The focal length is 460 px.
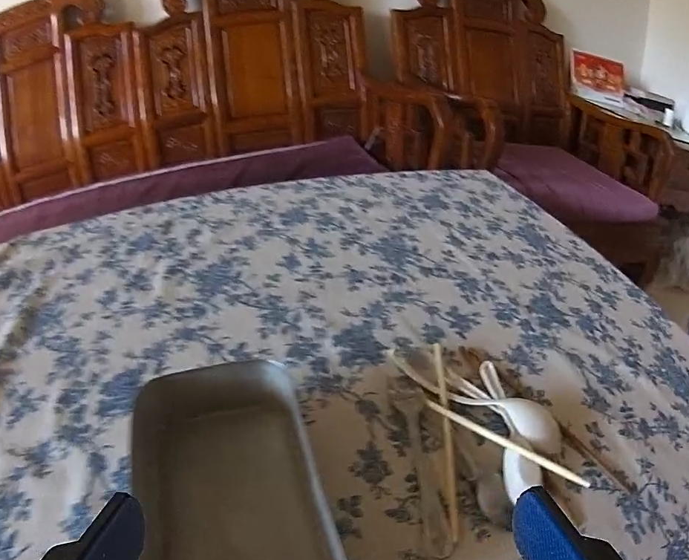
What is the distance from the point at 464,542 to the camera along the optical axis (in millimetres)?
266

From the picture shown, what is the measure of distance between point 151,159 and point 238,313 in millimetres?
1023

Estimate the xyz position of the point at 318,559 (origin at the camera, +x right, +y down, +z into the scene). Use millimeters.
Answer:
(-16, 179, 255)

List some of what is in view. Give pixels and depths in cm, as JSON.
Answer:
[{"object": "blue-flowered tablecloth", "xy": [256, 277], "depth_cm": 54.2}]

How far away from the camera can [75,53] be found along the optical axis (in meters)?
1.113

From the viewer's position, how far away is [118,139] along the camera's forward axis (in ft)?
4.068

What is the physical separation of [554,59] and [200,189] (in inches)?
53.96

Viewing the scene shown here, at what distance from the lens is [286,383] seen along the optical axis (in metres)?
0.339

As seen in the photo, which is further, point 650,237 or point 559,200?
point 650,237

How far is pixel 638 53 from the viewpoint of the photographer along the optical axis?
159.6cm

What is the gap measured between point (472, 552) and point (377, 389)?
6.56 inches

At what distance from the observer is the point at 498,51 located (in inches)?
56.63

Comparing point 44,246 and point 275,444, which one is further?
point 44,246

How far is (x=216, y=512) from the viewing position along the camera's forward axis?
28.2cm

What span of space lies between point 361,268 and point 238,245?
0.175 meters

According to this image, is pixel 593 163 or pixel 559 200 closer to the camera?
pixel 559 200

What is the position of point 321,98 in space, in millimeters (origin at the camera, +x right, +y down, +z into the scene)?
(-66, -577, 1364)

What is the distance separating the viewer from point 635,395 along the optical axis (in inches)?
15.06
